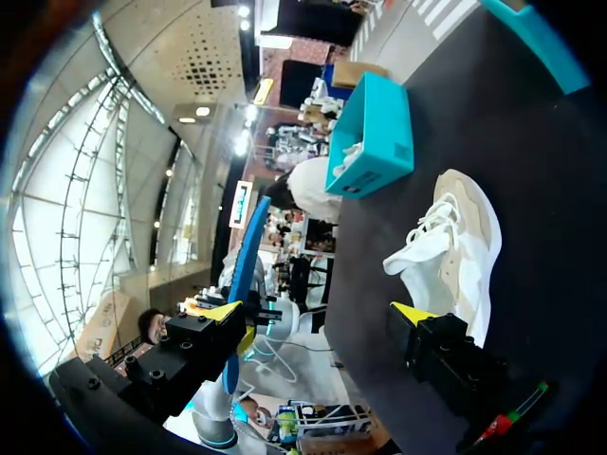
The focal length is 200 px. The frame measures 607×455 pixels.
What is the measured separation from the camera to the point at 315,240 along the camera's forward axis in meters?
2.91

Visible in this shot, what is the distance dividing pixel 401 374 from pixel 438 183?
39.5cm

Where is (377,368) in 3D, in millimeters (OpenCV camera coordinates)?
(162, 358, 424)

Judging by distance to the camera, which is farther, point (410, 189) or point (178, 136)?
point (178, 136)

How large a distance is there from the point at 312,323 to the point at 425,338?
6.083 ft

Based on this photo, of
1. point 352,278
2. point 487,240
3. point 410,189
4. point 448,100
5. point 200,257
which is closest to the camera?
point 487,240

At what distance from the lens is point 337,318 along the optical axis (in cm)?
80.1

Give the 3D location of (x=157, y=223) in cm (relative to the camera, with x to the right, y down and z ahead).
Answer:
(-499.9, -31.3, 481.8)

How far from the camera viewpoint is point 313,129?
437.5 centimetres

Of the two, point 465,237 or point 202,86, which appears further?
point 202,86

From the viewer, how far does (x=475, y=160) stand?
0.793ft

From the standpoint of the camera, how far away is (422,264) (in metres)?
0.25

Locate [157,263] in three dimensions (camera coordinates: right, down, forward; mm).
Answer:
(-5060, 982, 4823)

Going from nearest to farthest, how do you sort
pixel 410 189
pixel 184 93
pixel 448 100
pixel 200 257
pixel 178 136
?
pixel 448 100 < pixel 410 189 < pixel 184 93 < pixel 178 136 < pixel 200 257

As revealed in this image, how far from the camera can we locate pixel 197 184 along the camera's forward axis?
6.08m

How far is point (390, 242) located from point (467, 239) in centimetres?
30.7

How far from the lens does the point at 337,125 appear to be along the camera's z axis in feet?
2.42

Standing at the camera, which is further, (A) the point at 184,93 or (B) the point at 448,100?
(A) the point at 184,93

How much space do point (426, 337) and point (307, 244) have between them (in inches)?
108.80

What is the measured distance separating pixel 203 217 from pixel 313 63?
6.50 meters

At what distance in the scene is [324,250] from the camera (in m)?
2.94

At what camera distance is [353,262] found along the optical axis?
742 mm

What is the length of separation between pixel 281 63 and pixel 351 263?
6.52 m
